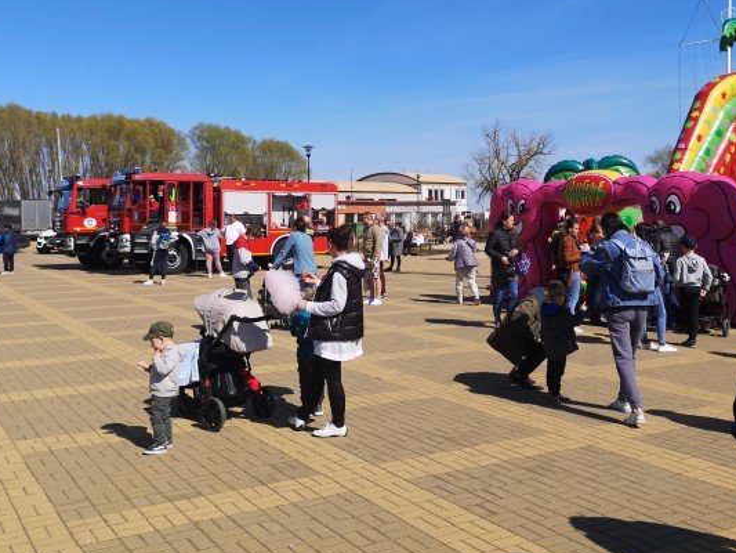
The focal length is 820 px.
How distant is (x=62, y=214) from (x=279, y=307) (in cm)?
2192

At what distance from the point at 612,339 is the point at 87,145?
5826 cm

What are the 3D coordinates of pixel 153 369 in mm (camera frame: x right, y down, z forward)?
(-1626, 703, 6285)

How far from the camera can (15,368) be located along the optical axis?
31.1 feet

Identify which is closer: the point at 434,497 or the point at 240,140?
the point at 434,497

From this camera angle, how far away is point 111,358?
394 inches

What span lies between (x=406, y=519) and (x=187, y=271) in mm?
19979

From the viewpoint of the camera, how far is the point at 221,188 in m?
24.2

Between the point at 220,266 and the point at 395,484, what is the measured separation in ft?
53.6

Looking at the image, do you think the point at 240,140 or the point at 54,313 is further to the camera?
the point at 240,140

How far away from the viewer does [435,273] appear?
24.2 meters

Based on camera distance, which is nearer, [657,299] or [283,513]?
[283,513]

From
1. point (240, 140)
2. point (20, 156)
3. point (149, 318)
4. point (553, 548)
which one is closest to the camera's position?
point (553, 548)

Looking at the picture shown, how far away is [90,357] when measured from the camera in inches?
398

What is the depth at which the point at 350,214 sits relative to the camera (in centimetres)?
3644

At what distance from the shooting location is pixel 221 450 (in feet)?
20.8

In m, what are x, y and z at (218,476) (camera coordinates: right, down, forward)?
(-1.02, 1.36, 5.70)

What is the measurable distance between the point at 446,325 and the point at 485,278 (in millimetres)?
8938

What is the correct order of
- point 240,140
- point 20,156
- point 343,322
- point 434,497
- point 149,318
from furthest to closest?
point 240,140
point 20,156
point 149,318
point 343,322
point 434,497

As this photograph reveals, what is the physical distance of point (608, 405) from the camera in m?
7.51

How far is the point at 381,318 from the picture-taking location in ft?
43.8

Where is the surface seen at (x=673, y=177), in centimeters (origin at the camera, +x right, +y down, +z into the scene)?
(499, -161, 1320)

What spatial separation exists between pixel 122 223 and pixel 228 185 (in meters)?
3.22
